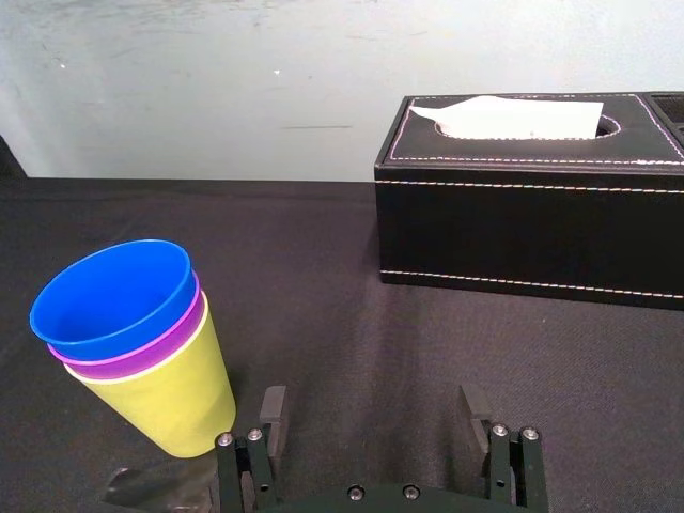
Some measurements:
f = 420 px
pixel column 90, row 402 compared to pixel column 176, row 329, nearer	pixel column 176, row 329
pixel column 89, row 126 compared to pixel column 265, row 42, nearer	pixel column 265, row 42
pixel column 451, row 464 compared to pixel column 410, row 269, nearer	pixel column 451, row 464
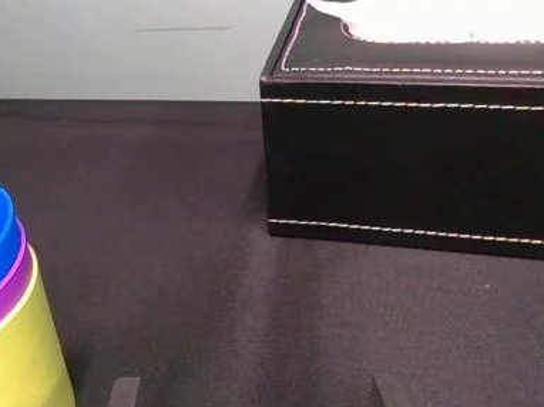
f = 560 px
pixel column 457, row 377 compared to pixel column 268, row 232, nearer	pixel column 457, row 377
pixel column 476, row 343 compared to pixel column 205, row 256, nearer	pixel column 476, row 343
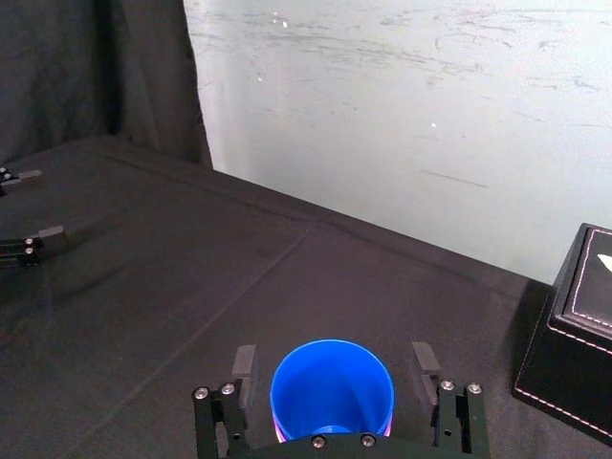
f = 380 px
pixel column 37, row 102 compared to pixel column 554, row 353, nearer	pixel column 554, row 353
pixel column 565, row 91 compared to pixel column 310, row 17, nearer	pixel column 565, row 91
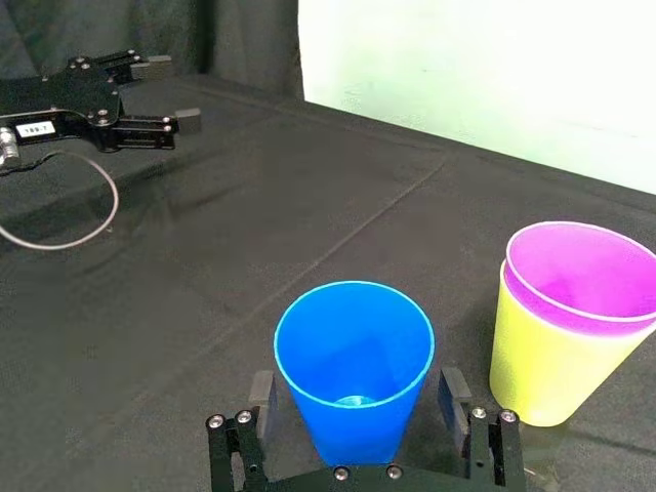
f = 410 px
pixel column 94, row 36 compared to pixel column 344, row 59, nearer	pixel column 94, row 36
pixel column 236, row 94 compared to pixel column 52, row 270, nearer	pixel column 52, row 270
